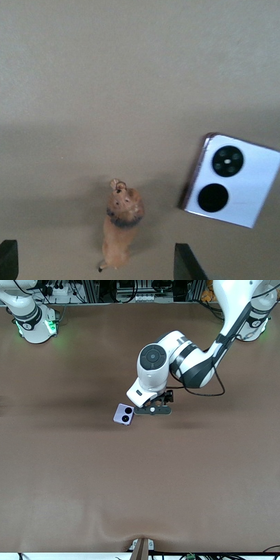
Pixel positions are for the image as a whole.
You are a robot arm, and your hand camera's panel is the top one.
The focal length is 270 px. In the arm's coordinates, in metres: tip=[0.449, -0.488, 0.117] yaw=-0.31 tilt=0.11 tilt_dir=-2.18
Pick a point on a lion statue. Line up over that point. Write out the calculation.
Lion statue: at (121, 227)
Where the gripper would land: (107, 194)
Error right in the picture ≈ 0.015 m
Error up in the picture ≈ -0.009 m
Picture right, in the arm's axes = (cos(yaw), sin(yaw)) = (cos(-0.31), sin(-0.31)) = (0.952, -0.305)
Picture up, in the arm's axes = (-sin(yaw), cos(yaw)) = (0.305, 0.952)
Move = error right · picture right + error up · picture up = 0.015 · (0.952, -0.305) + (-0.009) · (0.305, 0.952) = (0.012, -0.013) m
Target = tip + move = (0.449, -0.488) + (0.012, -0.013) = (0.461, -0.501) m
Length of the move = √(0.012² + (-0.013)²) = 0.018 m
Already lined up (within 0.02 m)? 0.018 < 0.02, so yes
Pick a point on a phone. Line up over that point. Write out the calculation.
Phone: at (231, 189)
Where the gripper would land: (107, 194)
Error right in the picture ≈ 0.124 m
Error up in the picture ≈ 0.008 m
Picture right, in the arm's axes = (cos(yaw), sin(yaw)) = (cos(-0.31), sin(-0.31)) = (0.952, -0.305)
Picture up, in the arm's axes = (-sin(yaw), cos(yaw)) = (0.305, 0.952)
Move = error right · picture right + error up · picture up = 0.124 · (0.952, -0.305) + 0.008 · (0.305, 0.952) = (0.120, -0.030) m
Target = tip + move = (0.449, -0.488) + (0.120, -0.030) = (0.569, -0.518) m
Length of the move = √(0.120² + (-0.030)²) = 0.124 m
Already lined up (within 0.02 m)? 0.124 ≥ 0.02, so no
